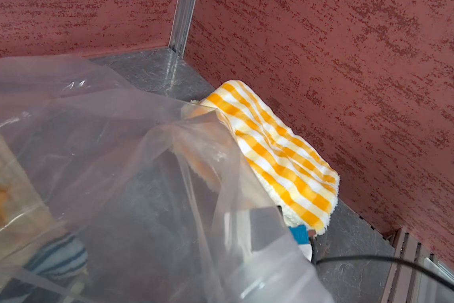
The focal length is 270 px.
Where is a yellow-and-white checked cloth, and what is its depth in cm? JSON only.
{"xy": [299, 179], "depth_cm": 38.2}
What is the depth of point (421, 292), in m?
0.491
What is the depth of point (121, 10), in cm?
59.5
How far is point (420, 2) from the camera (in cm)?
44.1
